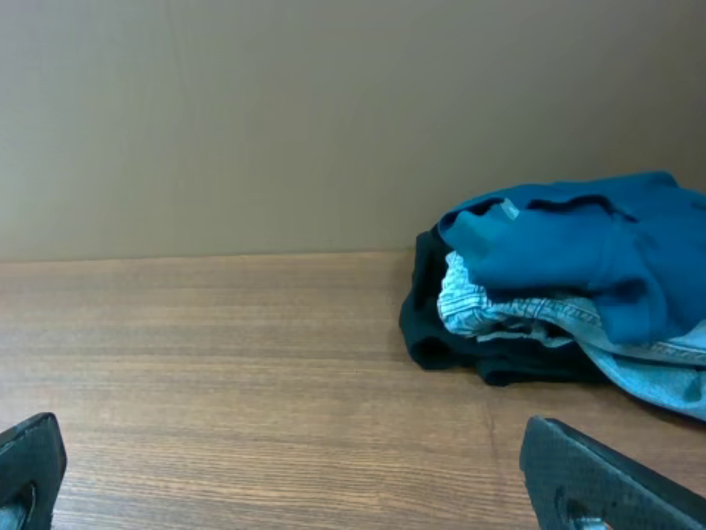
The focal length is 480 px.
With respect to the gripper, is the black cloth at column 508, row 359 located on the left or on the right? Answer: right
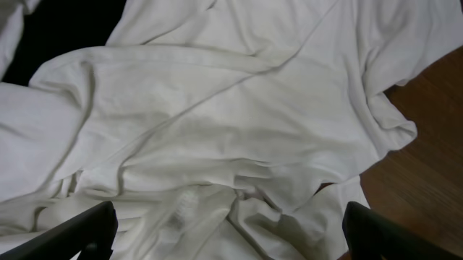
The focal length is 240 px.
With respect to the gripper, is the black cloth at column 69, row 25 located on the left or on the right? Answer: left
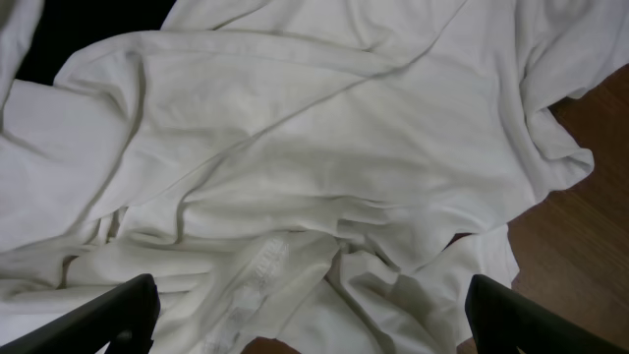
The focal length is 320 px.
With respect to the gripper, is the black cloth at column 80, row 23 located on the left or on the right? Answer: left
